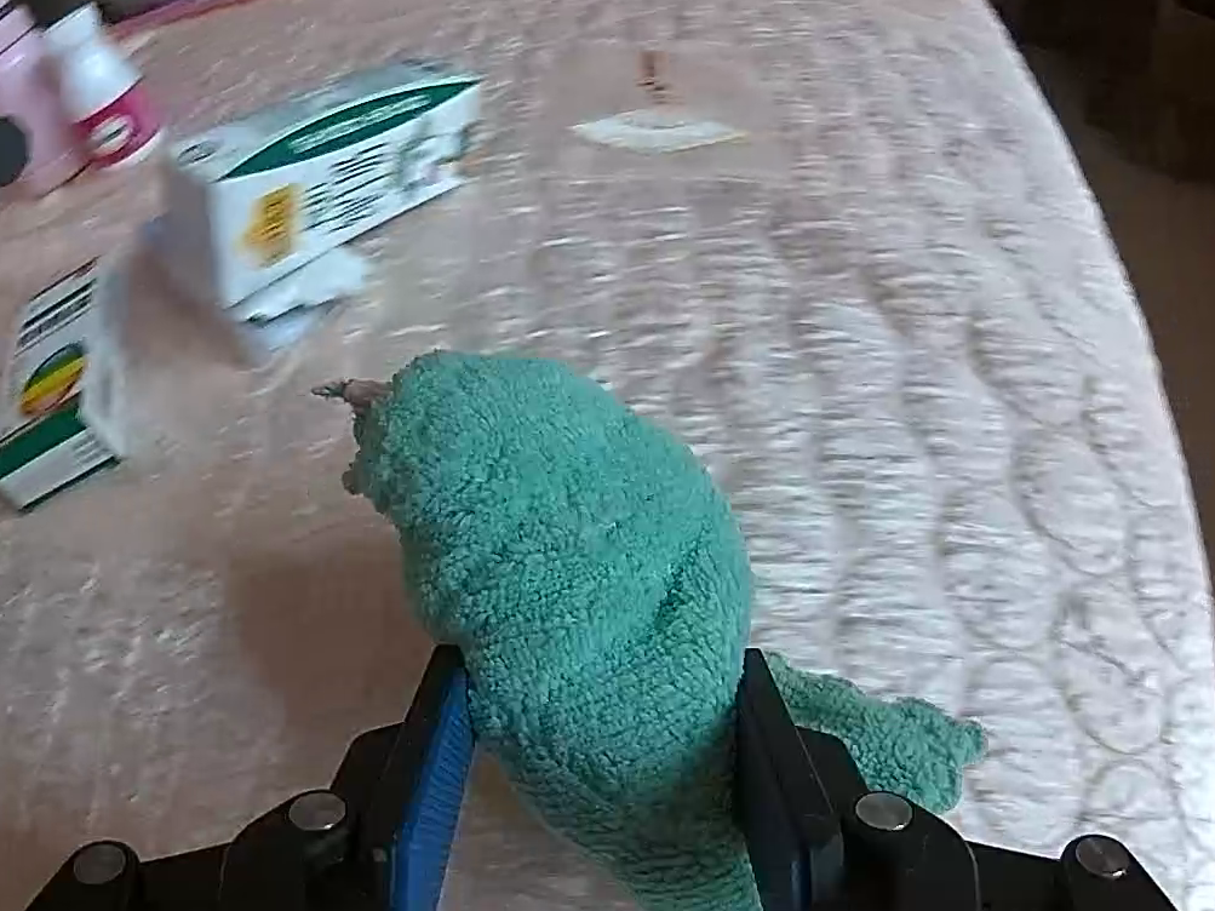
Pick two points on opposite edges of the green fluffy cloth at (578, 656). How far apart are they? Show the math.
Physical size ≈ 4.9 cm
Opposite edges: (470, 713), (750, 567)
Size in pixels = √((750 - 470)² + (713 - 567)²) = 316 px
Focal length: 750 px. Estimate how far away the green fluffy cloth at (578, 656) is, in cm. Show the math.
Distance = focal length × physical size / size in pixels = 750 × 4.9 / 316 = 11.6 cm
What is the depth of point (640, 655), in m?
0.10
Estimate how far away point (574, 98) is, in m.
0.31
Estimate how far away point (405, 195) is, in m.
0.25
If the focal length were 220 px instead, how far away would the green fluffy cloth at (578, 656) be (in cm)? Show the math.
Distance = focal length × physical size / size in pixels = 220 × 4.9 / 316 = 3.4 cm
